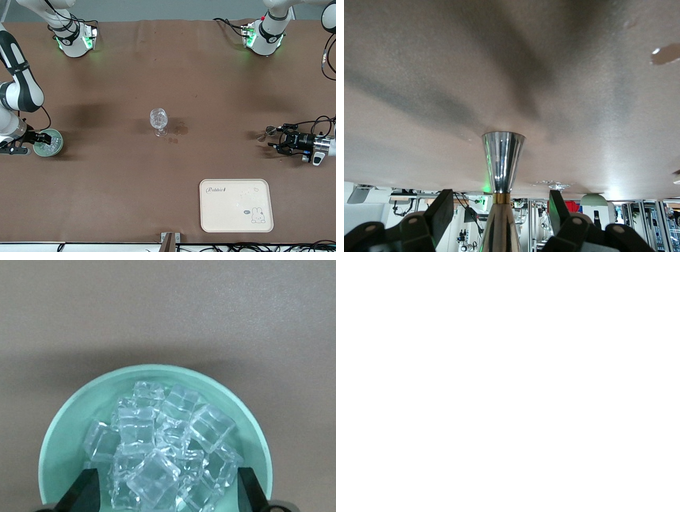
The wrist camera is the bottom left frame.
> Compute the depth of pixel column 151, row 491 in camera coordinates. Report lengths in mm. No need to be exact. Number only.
212
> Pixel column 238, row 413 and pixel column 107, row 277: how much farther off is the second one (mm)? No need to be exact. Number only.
39
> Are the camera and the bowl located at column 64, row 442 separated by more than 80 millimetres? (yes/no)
Yes
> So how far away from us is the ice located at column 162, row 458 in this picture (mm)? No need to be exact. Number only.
208
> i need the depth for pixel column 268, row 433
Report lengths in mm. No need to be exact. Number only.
223
